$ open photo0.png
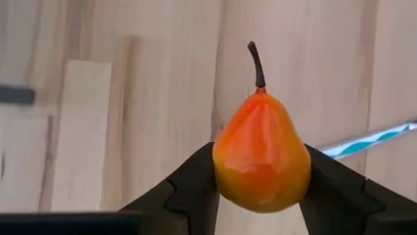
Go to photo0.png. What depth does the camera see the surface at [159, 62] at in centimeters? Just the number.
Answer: 25.7
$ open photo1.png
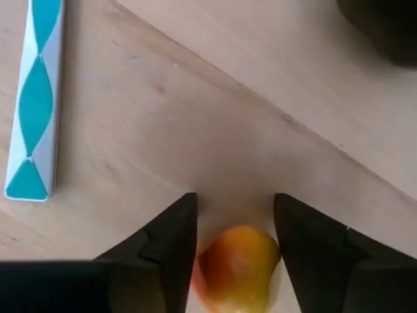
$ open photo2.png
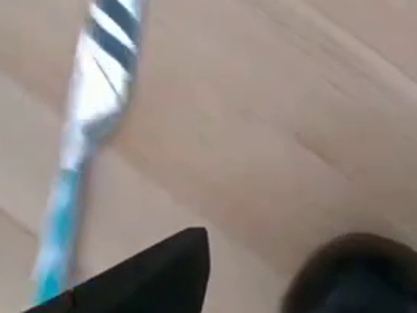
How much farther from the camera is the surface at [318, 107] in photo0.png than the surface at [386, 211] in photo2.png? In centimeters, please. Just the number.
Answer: 5.7
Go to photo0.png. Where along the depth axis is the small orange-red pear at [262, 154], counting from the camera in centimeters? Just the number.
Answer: 7.5
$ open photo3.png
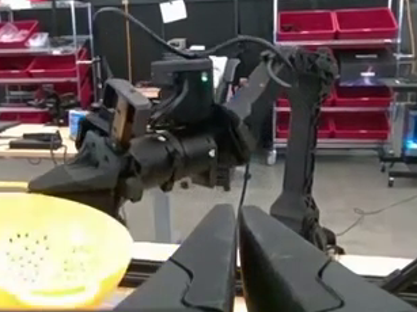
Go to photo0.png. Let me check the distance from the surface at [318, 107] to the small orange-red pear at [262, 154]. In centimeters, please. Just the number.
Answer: 19.0
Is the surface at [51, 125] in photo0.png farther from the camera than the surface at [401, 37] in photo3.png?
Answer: No.
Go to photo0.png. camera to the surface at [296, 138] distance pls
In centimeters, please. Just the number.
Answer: 8.0
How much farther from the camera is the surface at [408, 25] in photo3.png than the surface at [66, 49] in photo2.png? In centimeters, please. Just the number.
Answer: 429.3
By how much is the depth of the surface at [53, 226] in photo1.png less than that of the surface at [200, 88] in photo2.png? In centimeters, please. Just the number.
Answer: 9.6
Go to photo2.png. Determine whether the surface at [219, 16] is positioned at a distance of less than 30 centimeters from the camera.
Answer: Yes.
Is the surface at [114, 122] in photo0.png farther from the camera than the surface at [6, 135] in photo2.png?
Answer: Yes.
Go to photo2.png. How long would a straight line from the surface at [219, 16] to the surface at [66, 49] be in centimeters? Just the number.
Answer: 6.3
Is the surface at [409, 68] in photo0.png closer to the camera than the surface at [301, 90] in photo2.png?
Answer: No.
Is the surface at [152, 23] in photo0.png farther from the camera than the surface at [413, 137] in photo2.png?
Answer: Yes.
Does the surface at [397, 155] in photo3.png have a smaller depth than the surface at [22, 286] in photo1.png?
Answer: No.
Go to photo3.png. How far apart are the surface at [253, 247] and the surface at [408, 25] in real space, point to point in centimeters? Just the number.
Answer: 505.3
